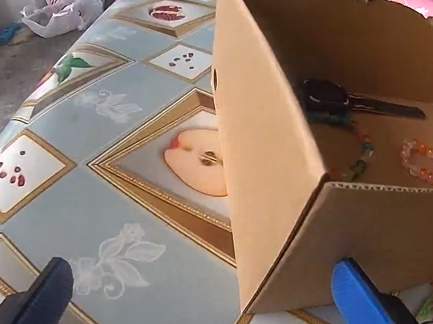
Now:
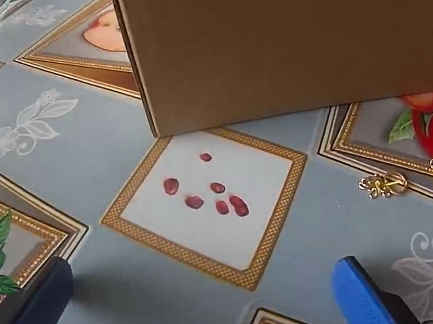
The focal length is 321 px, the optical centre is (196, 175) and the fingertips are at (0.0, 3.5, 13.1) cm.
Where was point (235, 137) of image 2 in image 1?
[307, 319]
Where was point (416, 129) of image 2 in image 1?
out of view
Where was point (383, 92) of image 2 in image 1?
[419, 282]
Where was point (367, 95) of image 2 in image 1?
[407, 285]
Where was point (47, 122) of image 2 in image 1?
[134, 265]
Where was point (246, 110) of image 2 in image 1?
[322, 301]
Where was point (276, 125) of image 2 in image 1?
[338, 309]
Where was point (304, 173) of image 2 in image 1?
out of view
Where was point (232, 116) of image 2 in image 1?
[311, 303]
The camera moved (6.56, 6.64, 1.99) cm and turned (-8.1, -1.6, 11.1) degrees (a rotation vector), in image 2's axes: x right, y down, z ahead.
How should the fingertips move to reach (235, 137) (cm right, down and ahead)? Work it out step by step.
Match in image 1: (307, 319)
Lens distortion: too large to triangulate
Depth by eye ≈ 15.9 cm
Right of the camera = (x − centre x) × depth / focal length = (235 − 196) × 15.9 / 321 = 1.9 cm
Down from the camera = (y − centre y) × depth / focal length = (137 − 175) × 15.9 / 321 = -1.9 cm
From the fingertips = (right, down, depth) − fingertips = (1.9, -1.9, 15.9) − (0.0, 3.5, 13.1) = (1.9, -5.4, 2.8) cm
Between the fingers? no
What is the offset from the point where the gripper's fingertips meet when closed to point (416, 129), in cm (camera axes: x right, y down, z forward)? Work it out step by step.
Match in image 1: out of view, so can't triangulate
Depth by eye ≈ 15.4 cm
Right of the camera ≈ 12.8 cm
Down from the camera ≈ -2.6 cm
From the fingertips = (right, down, depth) − fingertips = (12.8, -2.6, 15.4) − (0.0, 3.5, 13.1) = (12.8, -6.1, 2.3) cm
Between the fingers? no
